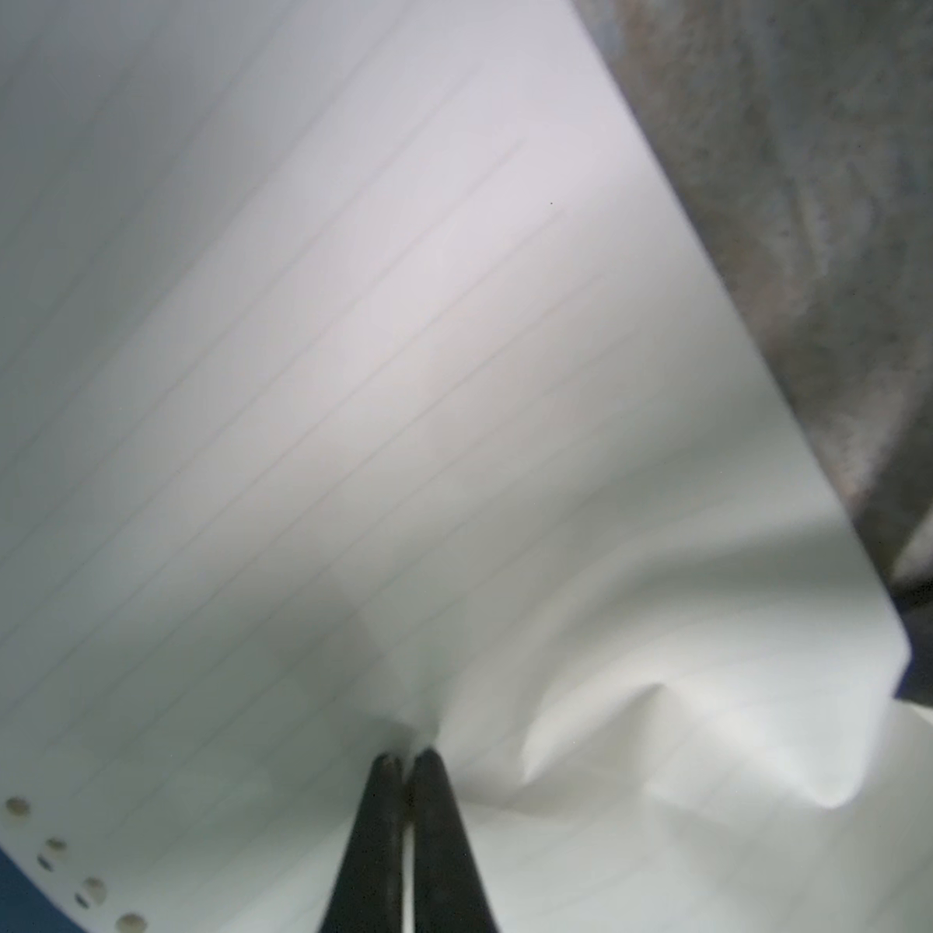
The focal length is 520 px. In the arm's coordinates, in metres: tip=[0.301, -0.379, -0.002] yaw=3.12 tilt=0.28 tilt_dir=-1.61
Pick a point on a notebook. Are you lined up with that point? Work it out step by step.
Notebook: pixel (233, 425)
Going straight down, the gripper lands at: (408, 770)
Error right in the image: about -0.025 m
Error up in the image: about 0.059 m
Image right, in the arm's axes = (cos(yaw), sin(yaw)) = (cos(3.12), sin(3.12)) = (-1.000, 0.022)
Image up, in the arm's axes = (-sin(yaw), cos(yaw)) = (-0.022, -1.000)
Move = error right * image right + error up * image up = -0.025 * (-1.000, 0.022) + 0.059 * (-0.022, -1.000) = (0.024, -0.060) m
Goal = tip + move = (0.301, -0.379) + (0.024, -0.060) = (0.325, -0.439) m
Length of the move = sqrt(0.024^2 + (-0.060)^2) = 0.065 m
Lined up (within 0.02 m)? 0.065 >= 0.02, so no
